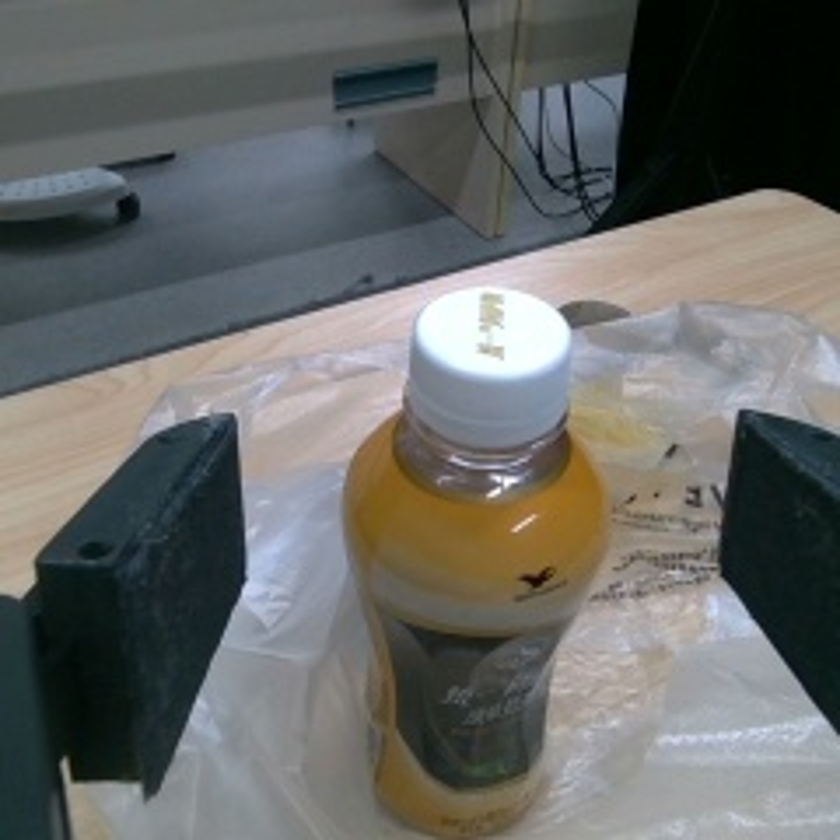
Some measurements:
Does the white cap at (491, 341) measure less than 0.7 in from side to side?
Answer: No.
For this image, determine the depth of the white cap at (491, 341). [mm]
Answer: 136 mm.
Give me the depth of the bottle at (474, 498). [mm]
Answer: 145 mm.
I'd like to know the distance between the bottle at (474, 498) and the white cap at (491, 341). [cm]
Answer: 3.1 cm.
